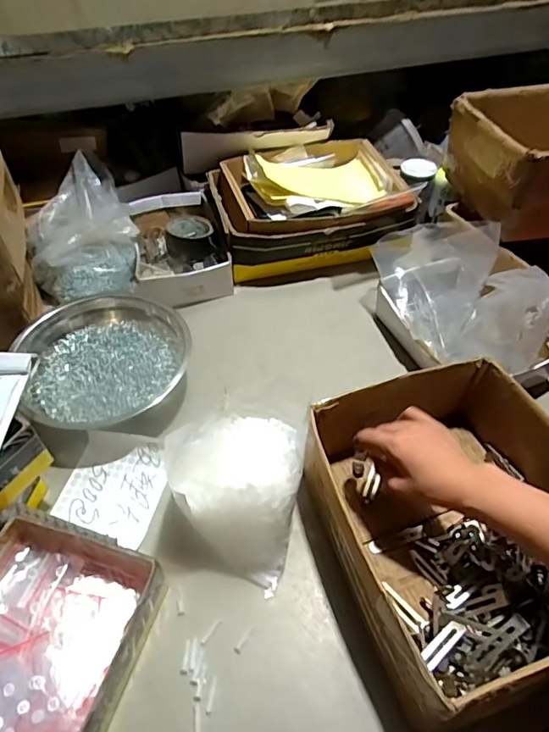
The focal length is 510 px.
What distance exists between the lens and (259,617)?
548 millimetres

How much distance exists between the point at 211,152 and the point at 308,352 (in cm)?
43.3

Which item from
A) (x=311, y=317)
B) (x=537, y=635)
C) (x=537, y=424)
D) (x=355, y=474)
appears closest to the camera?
(x=537, y=635)

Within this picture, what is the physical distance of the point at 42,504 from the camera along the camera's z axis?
636 millimetres

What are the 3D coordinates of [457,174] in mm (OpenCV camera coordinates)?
(306, -320, 848)

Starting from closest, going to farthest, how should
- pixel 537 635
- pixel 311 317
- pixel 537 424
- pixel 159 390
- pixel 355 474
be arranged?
pixel 537 635
pixel 537 424
pixel 355 474
pixel 159 390
pixel 311 317

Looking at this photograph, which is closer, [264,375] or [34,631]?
[34,631]

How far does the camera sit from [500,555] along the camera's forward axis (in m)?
0.559

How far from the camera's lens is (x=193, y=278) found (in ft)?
2.844

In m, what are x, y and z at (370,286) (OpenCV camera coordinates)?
(0.168, -0.138, 0.886)

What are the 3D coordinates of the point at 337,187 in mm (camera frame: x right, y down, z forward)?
(121, -343, 978)

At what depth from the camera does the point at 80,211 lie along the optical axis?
0.850 metres

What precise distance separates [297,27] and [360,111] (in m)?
0.317

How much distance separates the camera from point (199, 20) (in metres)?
0.774

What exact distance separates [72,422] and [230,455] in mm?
241

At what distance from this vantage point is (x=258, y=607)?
0.555m

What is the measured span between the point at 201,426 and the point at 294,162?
0.645 meters

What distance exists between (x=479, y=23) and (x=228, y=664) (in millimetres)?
1078

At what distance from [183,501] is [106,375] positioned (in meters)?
0.299

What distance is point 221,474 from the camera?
21.84 inches

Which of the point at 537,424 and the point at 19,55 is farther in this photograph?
the point at 19,55

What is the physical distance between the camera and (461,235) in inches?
28.92
